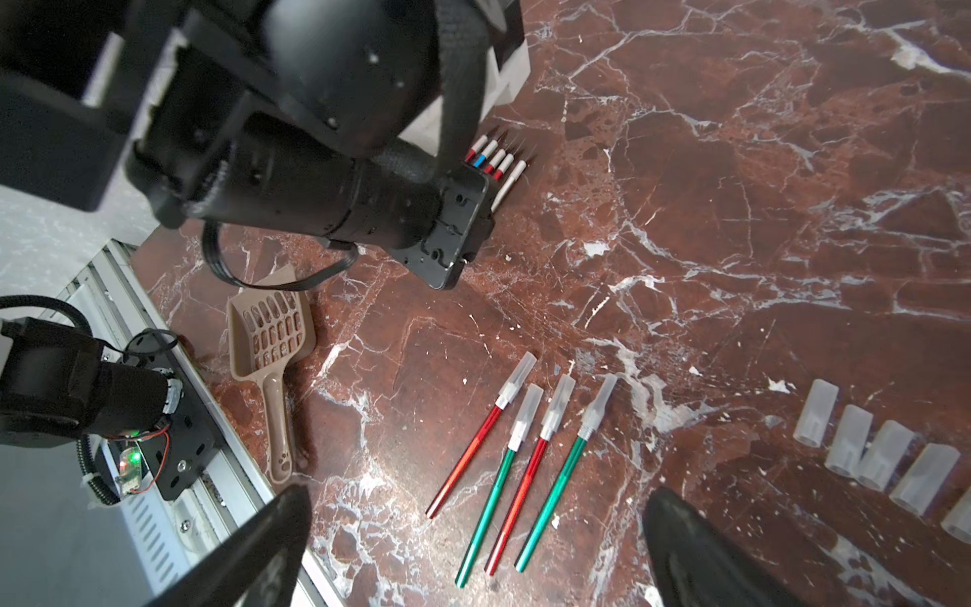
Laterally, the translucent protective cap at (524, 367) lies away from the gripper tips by 3.9 cm right.
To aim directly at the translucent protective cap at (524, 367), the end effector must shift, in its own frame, down.
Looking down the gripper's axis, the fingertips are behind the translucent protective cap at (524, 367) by 16.3 cm.
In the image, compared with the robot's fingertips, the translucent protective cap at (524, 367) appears higher.
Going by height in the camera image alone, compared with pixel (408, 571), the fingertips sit higher.
